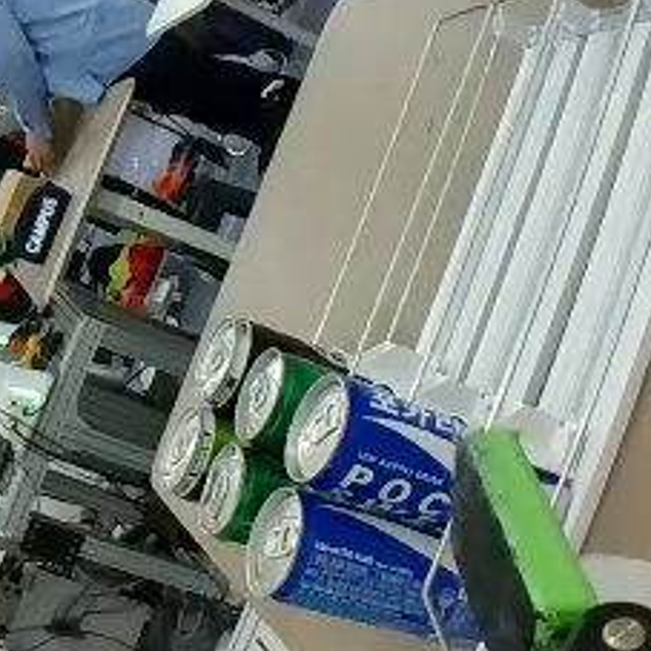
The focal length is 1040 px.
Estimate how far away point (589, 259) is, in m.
0.552
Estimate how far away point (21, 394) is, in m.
2.660
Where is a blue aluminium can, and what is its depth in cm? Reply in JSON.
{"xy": [368, 448], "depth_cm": 44.1}
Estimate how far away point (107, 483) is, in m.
2.947
